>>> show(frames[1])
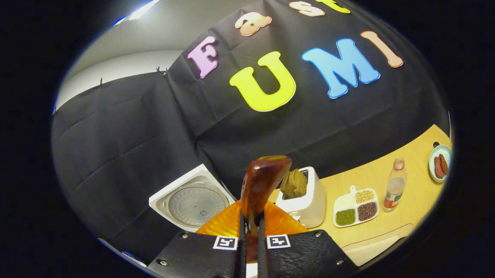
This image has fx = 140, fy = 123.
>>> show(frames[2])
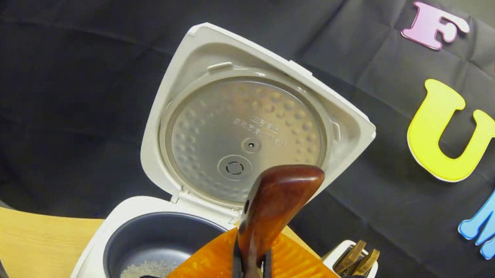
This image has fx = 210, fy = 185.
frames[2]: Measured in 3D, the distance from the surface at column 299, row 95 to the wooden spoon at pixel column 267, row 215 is 5.5 inches.
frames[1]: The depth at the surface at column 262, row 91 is 27.0 inches.
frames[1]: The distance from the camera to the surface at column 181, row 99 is 38.3 inches.
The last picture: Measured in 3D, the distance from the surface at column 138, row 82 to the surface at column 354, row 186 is 31.4 inches.
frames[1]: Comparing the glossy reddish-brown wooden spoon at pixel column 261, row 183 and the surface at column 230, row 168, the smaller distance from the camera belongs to the glossy reddish-brown wooden spoon at pixel column 261, row 183.
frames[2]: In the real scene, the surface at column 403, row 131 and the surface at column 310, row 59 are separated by 19.7 inches, point to point.
